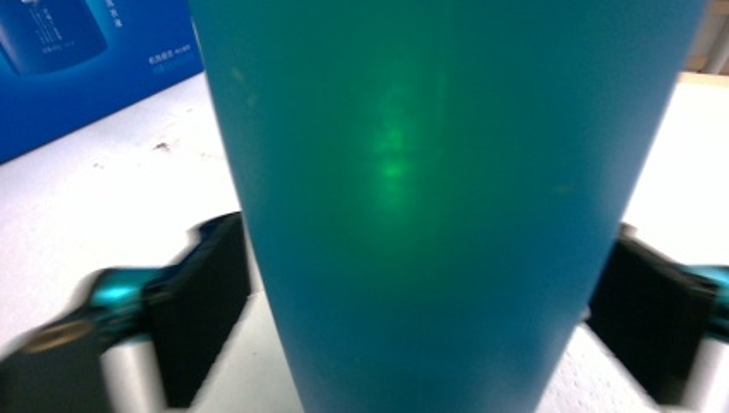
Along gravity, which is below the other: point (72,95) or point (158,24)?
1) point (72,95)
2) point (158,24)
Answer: 1
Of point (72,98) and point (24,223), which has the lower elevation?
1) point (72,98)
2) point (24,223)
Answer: 2
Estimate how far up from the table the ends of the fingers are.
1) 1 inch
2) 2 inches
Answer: 2
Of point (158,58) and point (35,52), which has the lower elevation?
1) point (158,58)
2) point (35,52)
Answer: 1
